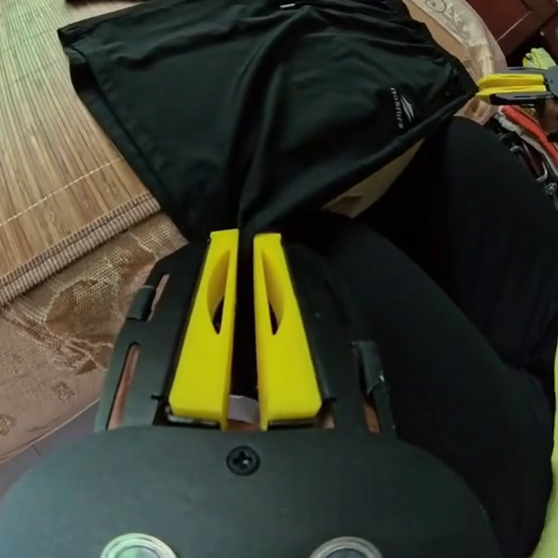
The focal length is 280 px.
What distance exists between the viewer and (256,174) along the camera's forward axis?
0.181 m

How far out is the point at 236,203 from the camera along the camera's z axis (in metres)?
0.179

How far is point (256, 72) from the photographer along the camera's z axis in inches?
7.66

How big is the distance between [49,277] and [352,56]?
1.129 ft

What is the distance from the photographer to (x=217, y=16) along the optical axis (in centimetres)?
19.8

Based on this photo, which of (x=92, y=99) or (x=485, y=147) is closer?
(x=92, y=99)

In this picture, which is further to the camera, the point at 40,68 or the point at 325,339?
the point at 40,68

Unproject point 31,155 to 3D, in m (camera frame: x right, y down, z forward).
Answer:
(-0.161, -0.076, 0.126)

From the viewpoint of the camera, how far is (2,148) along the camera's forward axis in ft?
0.383

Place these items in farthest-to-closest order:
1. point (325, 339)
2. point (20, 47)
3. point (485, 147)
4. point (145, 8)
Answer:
point (485, 147) → point (145, 8) → point (20, 47) → point (325, 339)

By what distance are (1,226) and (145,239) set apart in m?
0.094

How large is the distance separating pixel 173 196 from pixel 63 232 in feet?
0.232

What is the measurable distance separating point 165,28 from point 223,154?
0.514ft

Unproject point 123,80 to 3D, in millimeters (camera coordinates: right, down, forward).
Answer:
(-116, -149, 157)

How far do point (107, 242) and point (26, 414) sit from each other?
0.124 metres

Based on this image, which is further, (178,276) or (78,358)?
(78,358)

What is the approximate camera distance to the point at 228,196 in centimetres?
17.5

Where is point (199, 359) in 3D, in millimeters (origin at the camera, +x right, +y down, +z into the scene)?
(-21, 22, 73)

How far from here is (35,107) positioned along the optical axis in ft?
0.425

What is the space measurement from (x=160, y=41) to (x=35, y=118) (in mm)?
128

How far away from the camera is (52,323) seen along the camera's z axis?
127 mm

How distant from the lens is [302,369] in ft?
0.246

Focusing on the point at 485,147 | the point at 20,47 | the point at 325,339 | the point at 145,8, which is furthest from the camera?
the point at 485,147
